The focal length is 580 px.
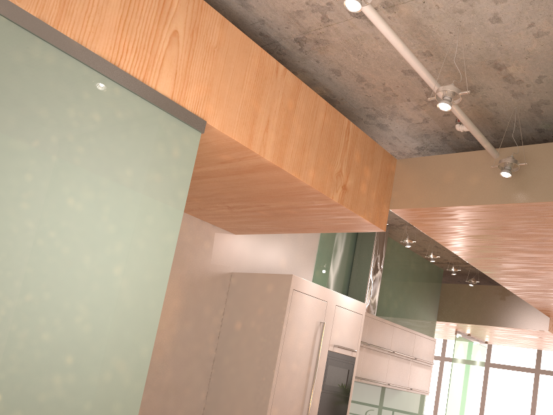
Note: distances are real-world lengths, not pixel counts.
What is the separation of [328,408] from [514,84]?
313 cm

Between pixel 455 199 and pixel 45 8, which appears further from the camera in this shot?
pixel 455 199

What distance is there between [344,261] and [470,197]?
2.78 m

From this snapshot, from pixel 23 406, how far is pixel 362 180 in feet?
8.61

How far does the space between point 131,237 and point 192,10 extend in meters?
1.17

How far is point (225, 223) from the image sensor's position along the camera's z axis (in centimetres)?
496

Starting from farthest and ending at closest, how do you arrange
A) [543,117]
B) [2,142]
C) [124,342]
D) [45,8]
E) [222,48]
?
1. [543,117]
2. [222,48]
3. [124,342]
4. [45,8]
5. [2,142]

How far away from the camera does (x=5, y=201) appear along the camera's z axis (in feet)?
7.24

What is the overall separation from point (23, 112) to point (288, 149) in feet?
5.15

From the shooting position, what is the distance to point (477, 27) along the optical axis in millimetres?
3110

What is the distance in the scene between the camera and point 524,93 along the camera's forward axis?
361cm

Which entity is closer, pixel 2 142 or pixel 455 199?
pixel 2 142

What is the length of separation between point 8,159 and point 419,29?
7.18 ft

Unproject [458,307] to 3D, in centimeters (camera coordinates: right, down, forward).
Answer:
(262, 143, 813)

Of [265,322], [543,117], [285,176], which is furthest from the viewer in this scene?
[265,322]

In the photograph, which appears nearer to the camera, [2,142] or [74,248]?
[2,142]

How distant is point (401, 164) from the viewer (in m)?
4.38

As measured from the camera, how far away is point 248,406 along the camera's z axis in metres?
4.59

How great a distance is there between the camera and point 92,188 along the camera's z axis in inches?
97.6

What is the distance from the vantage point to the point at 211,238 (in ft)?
16.7

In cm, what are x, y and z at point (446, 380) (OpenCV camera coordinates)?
(374, 380, 1230)

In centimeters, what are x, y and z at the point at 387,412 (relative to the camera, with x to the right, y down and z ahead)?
(142, 263, 716)

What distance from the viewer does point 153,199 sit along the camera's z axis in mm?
2714
